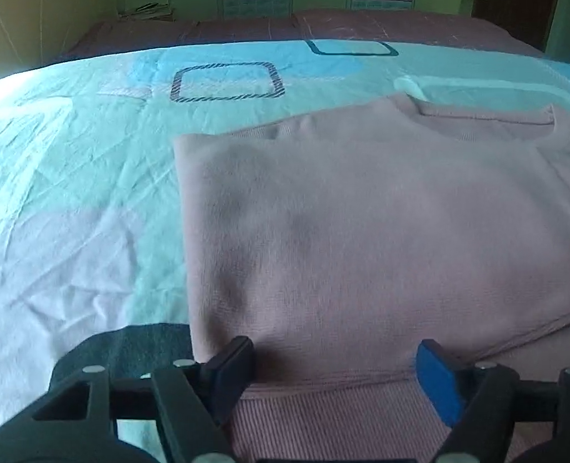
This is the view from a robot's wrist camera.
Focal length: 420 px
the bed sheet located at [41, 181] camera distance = 26 centimeters
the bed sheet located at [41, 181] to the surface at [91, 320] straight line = 14 centimeters
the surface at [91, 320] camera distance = 18 centimeters
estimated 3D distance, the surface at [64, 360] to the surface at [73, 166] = 17 centimeters
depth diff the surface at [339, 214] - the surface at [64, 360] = 7 centimeters
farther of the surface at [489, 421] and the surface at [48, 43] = the surface at [48, 43]
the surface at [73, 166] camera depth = 28 centimeters
